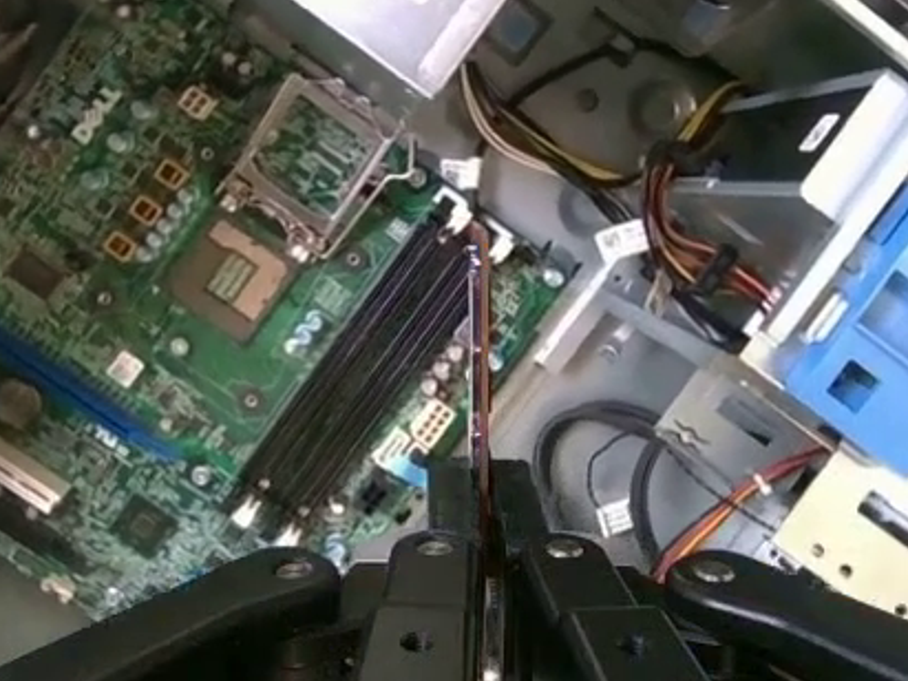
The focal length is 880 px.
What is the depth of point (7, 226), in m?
0.362
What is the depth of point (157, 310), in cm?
36.8
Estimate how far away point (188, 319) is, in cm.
36.9
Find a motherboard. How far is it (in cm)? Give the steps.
Position in the image: (169, 350)
Opposite edges: (24, 569), (328, 81)
Apparent span = √((328 − 24)² + (569 − 81)²) = 575 px
True span ≈ 24.7 cm
Depth = focal length × true span / apparent span = 880 × 24.7 / 575 = 37.8 cm
